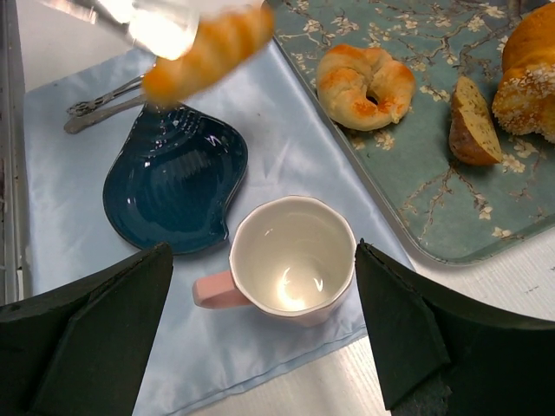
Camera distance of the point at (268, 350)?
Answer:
11.7 inches
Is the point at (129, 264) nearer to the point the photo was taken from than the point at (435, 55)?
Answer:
yes
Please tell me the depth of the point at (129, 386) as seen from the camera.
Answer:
4.2 inches
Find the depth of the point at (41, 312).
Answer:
2.8 inches
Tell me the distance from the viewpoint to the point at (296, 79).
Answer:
16.6 inches
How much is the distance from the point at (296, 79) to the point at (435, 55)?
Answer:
6.7 inches
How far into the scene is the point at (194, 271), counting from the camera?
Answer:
13.2 inches
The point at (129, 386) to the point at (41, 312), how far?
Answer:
1.9 inches
